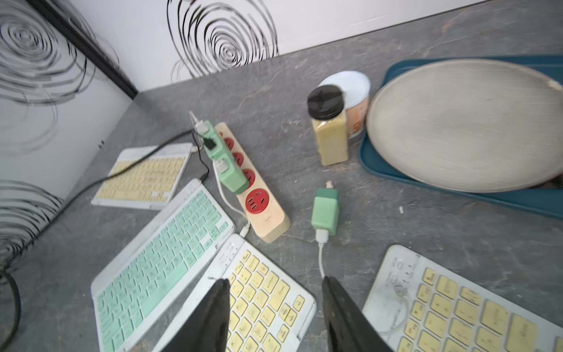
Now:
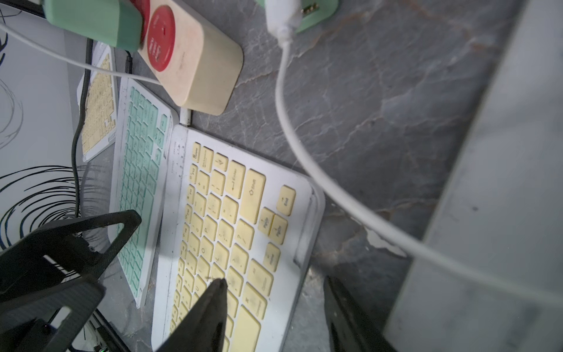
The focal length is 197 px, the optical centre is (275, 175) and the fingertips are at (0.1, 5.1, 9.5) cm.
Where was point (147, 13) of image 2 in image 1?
[251, 183]
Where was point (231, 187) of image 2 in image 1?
[267, 285]
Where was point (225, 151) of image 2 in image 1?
[267, 264]
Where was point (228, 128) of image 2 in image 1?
[271, 252]
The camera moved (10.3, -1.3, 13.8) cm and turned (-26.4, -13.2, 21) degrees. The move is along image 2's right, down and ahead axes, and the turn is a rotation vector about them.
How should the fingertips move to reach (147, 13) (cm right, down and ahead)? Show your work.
In image 1: (251, 183)
Lens distortion: small
Corrected for the turn = (251, 183) rotated by (26.4, 13.2, -21) degrees = (283, 89)
Parallax in x = 283 - 147 = 136 px
Pixels from centre = 283 - 275 = 8 px
Depth = (focal length * move right - pixels from centre * move ahead) / parallax = (197 * 10.3 - 8 * 13.8) / 136 = (2029.1 - 110.4) / 136 = 1918.7 / 136 = 14.1 cm
Right of the camera: about -9.2 cm
Down from the camera: about -10.8 cm
Offset = (right, down, depth) - fingertips = (-9.2, -10.8, 14.1) - (0.1, 5.1, 9.5) = (-9.3, -15.9, 4.6) cm
Between the fingers? no
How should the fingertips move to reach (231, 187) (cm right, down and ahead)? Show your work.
In image 1: (267, 285)
Lens distortion: small
Corrected for the turn = (267, 285) rotated by (26.4, 13.2, -21) degrees = (332, 176)
Parallax in x = 332 - 231 = 101 px
Pixels from centre = 332 - 275 = 57 px
Depth = (focal length * move right - pixels from centre * move ahead) / parallax = (197 * 10.3 - 57 * 13.8) / 101 = (2029.1 - 786.6) / 101 = 1242.5 / 101 = 12.3 cm
Right of the camera = (x - centre x) * depth / focal length = (231 - 275) * 12.3 / 197 = -2.7 cm
Down from the camera = (y - centre y) * depth / focal length = (187 - 175) * 12.3 / 197 = 0.7 cm
Offset = (right, down, depth) - fingertips = (-2.7, 0.7, 12.3) - (0.1, 5.1, 9.5) = (-2.8, -4.4, 2.8) cm
Between the fingers? no
